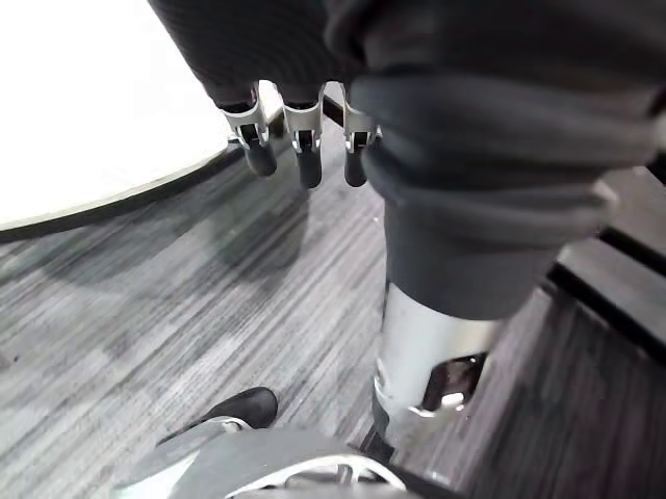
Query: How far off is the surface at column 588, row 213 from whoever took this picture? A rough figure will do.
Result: 0.07 meters.
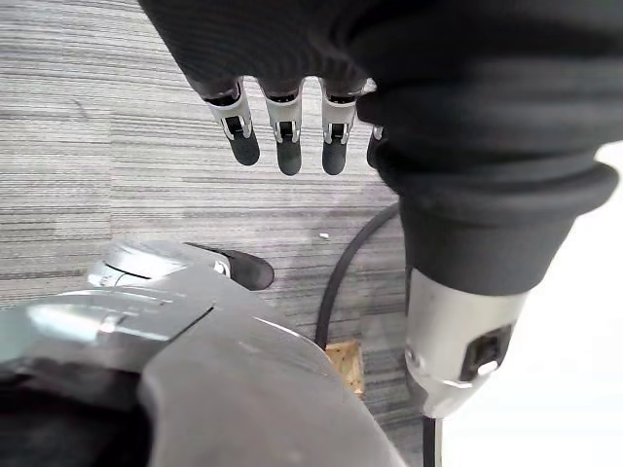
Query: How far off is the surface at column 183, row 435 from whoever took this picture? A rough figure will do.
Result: 0.07 meters.
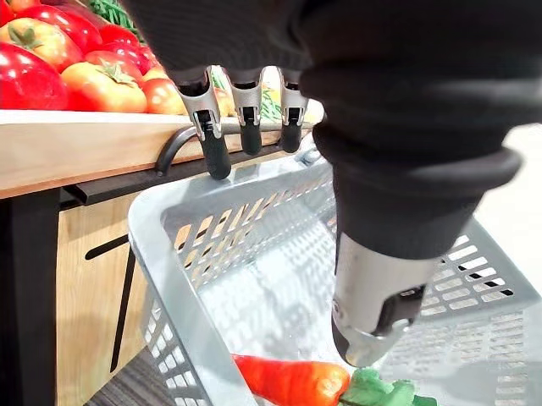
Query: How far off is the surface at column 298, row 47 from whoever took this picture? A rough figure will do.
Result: 0.06 meters.
